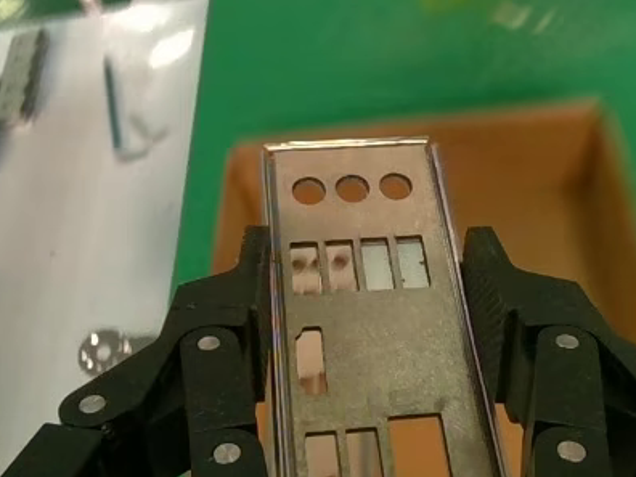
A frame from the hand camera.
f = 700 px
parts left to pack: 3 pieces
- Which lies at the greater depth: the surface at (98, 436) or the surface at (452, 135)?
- The surface at (452, 135).
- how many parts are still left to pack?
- 3 pieces
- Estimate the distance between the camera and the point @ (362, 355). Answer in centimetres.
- 15.0cm.
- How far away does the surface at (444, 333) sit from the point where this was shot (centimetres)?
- 15.2cm.
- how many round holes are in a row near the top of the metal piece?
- there are three round holes.
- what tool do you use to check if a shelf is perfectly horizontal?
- a spirit level
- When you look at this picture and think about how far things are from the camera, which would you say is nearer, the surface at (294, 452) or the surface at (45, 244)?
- The surface at (294, 452).
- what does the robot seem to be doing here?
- it seems to be moving a metal part into or out of a box.
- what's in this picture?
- a black robot gripper is holding a flat metal panel with round and rectangular cutouts above an open brown box on a green surface.
